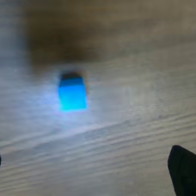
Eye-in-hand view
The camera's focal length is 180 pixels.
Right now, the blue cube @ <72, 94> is 8 centimetres from the gripper tips.
